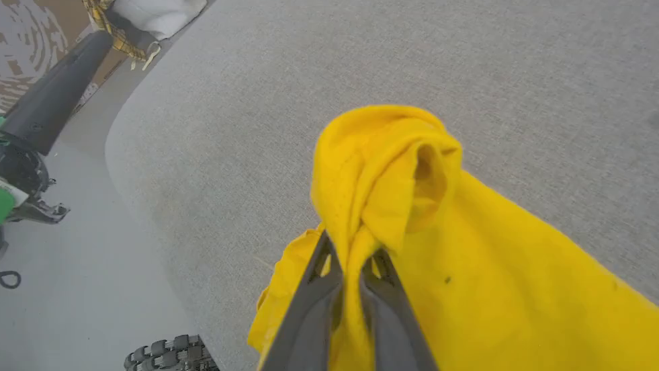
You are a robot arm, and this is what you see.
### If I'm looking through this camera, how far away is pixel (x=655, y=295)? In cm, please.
about 14.7 cm

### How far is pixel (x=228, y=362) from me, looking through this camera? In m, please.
about 0.257 m

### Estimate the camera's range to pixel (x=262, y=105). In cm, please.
about 33.3 cm

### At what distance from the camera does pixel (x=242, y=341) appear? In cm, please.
about 25.2 cm

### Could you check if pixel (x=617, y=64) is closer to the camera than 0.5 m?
yes

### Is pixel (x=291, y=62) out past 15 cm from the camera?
yes

